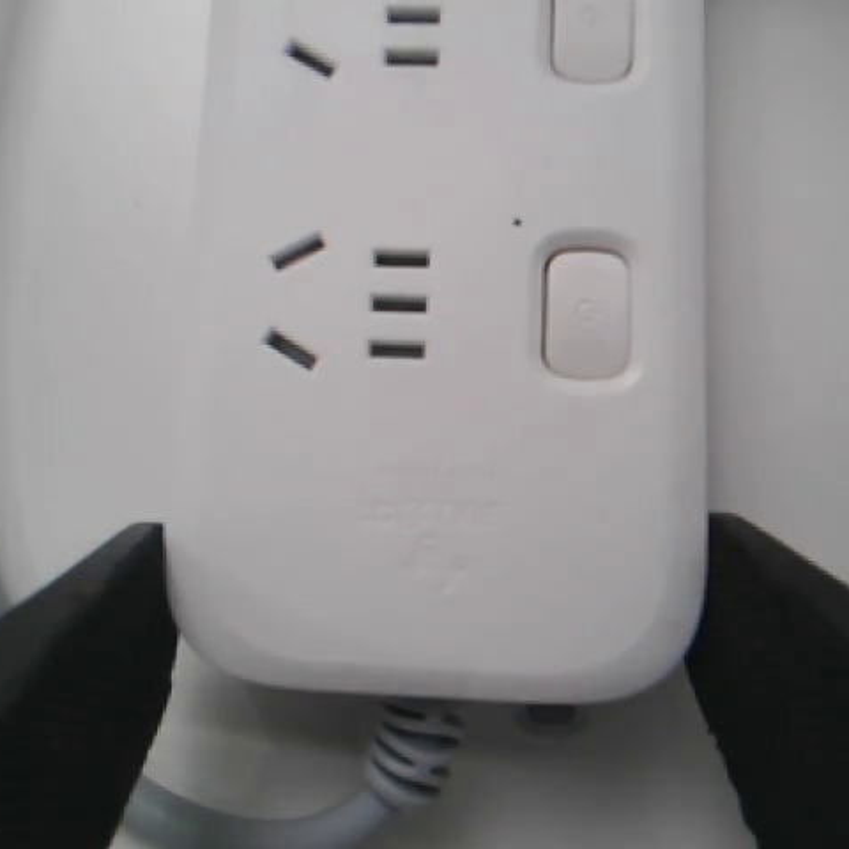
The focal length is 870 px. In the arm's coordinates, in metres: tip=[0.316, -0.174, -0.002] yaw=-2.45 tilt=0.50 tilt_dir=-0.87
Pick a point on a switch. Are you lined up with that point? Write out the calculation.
Switch: at (586, 282)
Where the gripper would land: (435, 617)
Error right in the picture ~ 0.020 m
Error up in the picture ~ 0.044 m
Picture right, in the arm's axes = (cos(yaw), sin(yaw)) = (cos(-2.45), sin(-2.45)) = (-0.770, -0.638)
Picture up, in the arm's axes = (-sin(yaw), cos(yaw)) = (0.638, -0.770)
Move = error right * picture right + error up * picture up = 0.020 * (-0.770, -0.638) + 0.044 * (0.638, -0.770) = (0.013, -0.047) m
Goal = tip + move = (0.316, -0.174) + (0.013, -0.047) = (0.329, -0.221) m
Distance to move = sqrt(0.013**2 + (-0.047)**2) = 0.049 m
Lined up (within 0.02 m)? 0.049 >= 0.02, so no
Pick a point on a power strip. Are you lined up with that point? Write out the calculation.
Power strip: at (439, 487)
Where the gripper would land: (435, 617)
Error right in the picture ~ 0.001 m
Error up in the picture ~ 0.017 m
Picture right, in the arm's axes = (cos(yaw), sin(yaw)) = (cos(-2.45), sin(-2.45)) = (-0.770, -0.638)
Picture up, in the arm's axes = (-sin(yaw), cos(yaw)) = (0.638, -0.770)
Move = error right * picture right + error up * picture up = 0.001 * (-0.770, -0.638) + 0.017 * (0.638, -0.770) = (0.010, -0.014) m
Goal = tip + move = (0.316, -0.174) + (0.010, -0.014) = (0.326, -0.188) m
Distance to move = sqrt(0.010**2 + (-0.014)**2) = 0.017 m
Lined up (within 0.02 m)? 0.017 < 0.02, so yes
